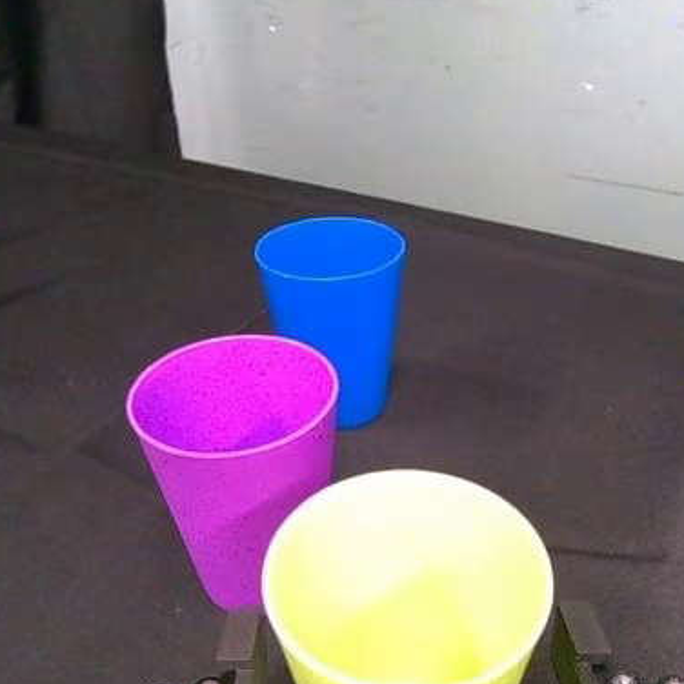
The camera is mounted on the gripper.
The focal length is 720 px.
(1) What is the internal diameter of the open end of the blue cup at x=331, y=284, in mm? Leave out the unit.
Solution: 60
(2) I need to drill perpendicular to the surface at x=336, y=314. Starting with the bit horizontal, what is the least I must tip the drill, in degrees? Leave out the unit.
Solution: 7
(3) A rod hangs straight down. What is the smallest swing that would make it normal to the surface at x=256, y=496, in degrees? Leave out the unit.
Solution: 82
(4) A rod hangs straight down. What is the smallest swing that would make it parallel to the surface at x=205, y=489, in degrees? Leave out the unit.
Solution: 8
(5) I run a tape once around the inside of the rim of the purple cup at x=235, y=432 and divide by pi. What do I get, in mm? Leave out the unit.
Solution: 61
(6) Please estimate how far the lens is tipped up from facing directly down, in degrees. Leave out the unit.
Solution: 59
